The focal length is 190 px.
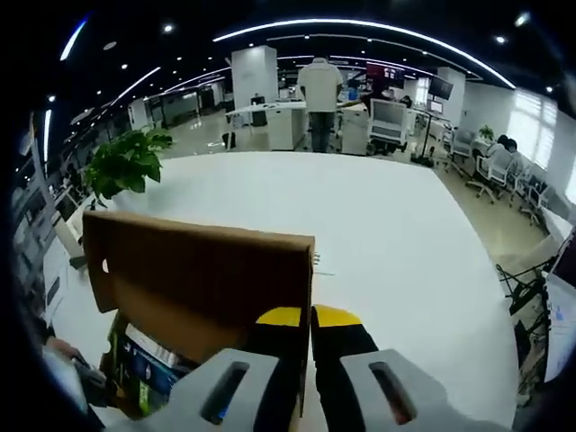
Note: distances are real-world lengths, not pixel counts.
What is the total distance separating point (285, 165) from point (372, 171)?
33.9cm

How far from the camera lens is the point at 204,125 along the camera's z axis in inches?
180.33

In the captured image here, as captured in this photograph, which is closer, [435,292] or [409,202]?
[435,292]

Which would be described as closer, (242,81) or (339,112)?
(339,112)

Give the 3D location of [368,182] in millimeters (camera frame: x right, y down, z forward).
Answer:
(225, -127, 613)

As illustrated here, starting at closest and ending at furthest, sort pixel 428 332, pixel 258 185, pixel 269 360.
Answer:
pixel 269 360 → pixel 428 332 → pixel 258 185

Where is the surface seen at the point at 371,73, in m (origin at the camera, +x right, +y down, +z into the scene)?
(1.059, -2.256, 2.140)

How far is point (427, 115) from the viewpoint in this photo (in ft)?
7.780

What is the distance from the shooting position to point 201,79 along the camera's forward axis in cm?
431.3

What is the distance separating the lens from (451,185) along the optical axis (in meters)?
2.244

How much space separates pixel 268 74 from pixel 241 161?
5.130 m

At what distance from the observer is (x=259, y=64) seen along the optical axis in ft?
12.425

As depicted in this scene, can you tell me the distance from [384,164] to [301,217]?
508 millimetres

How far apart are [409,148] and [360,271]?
153.88 inches

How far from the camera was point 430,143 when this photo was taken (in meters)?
2.939

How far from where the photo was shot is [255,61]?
146.27 inches

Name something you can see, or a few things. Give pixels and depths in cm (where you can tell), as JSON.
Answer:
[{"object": "raised lid", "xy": [198, 279]}, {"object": "white table", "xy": [360, 216], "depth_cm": 47.2}, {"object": "green plant", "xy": [126, 162]}, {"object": "person", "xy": [321, 85], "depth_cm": 191.9}]

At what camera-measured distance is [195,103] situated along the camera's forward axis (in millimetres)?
4825
